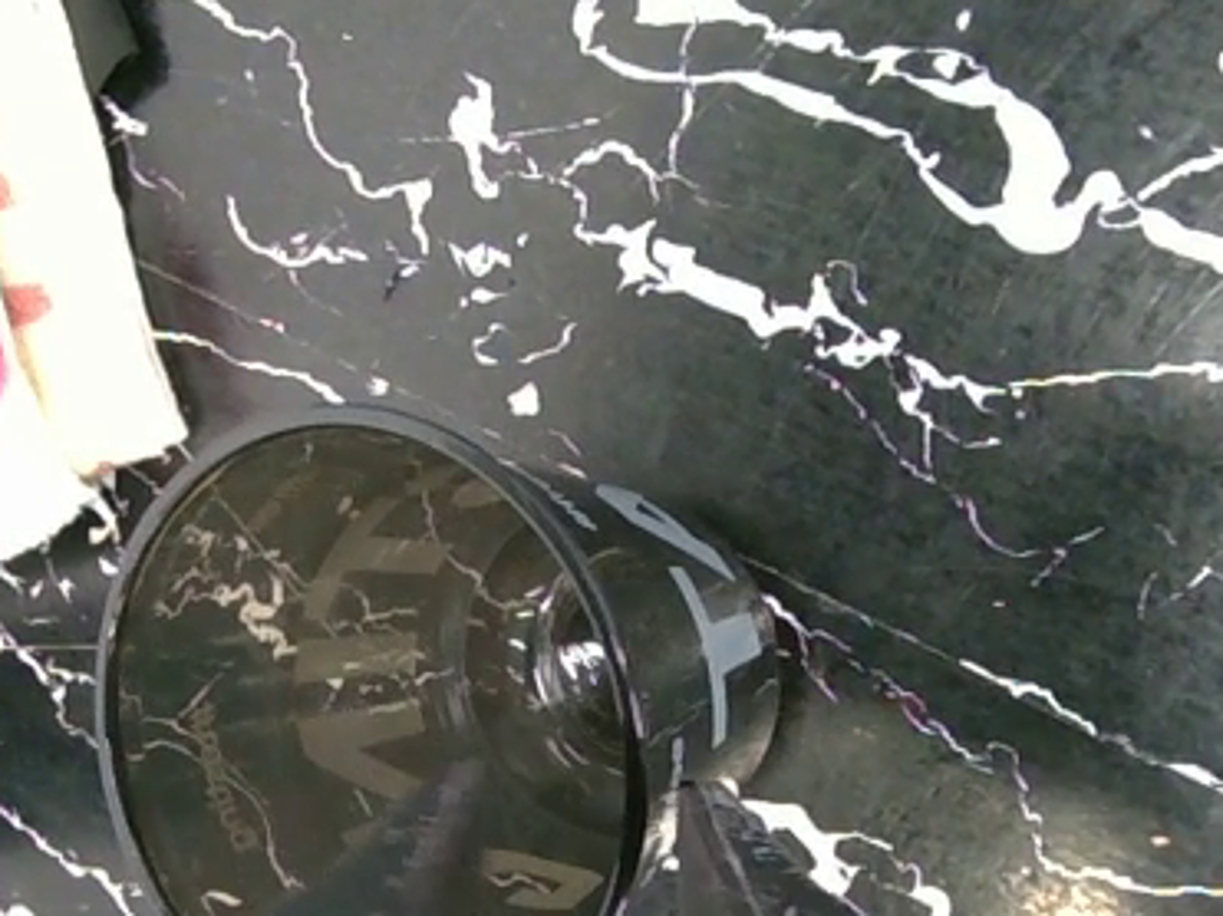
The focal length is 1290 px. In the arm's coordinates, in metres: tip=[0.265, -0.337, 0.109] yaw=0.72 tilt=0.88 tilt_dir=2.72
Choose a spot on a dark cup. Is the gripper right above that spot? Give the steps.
Dark cup: pixel (360, 607)
Spot straight below the gripper: (708, 757)
Error right in the picture: about -0.066 m
Error up in the picture: about 0.019 m
Picture right, in the arm's axes = (cos(yaw), sin(yaw)) = (cos(0.72), sin(0.72)) = (0.752, 0.659)
Picture up, in the arm's axes = (-sin(yaw), cos(yaw)) = (-0.659, 0.752)
Move = error right * picture right + error up * picture up = -0.066 * (0.752, 0.659) + 0.019 * (-0.659, 0.752) = (-0.062, -0.029) m
New position = tip + move = (0.265, -0.337) + (-0.062, -0.029) = (0.203, -0.366) m
Distance to move = sqrt((-0.062)^2 + (-0.029)^2) = 0.068 m
Lined up (within 0.02 m)? 0.068 >= 0.02, so no
